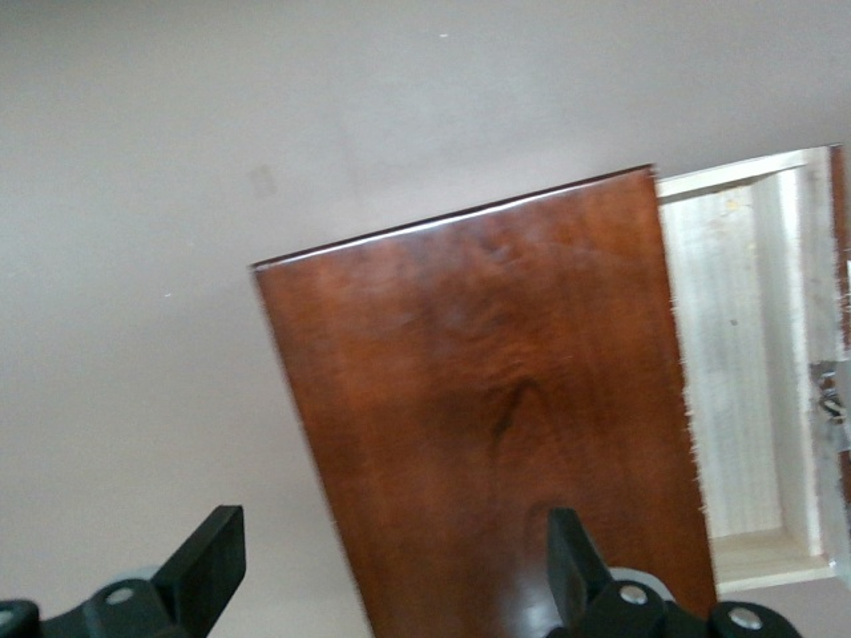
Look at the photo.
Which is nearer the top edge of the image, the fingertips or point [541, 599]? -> The fingertips
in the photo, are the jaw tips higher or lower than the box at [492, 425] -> Lower
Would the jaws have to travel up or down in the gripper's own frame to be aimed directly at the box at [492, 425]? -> Down
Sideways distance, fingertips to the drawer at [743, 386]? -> 25.9 cm right
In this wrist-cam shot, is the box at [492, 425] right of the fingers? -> Yes
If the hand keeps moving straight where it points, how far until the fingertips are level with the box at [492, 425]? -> 17.6 cm
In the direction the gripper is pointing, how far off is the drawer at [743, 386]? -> 24.2 cm
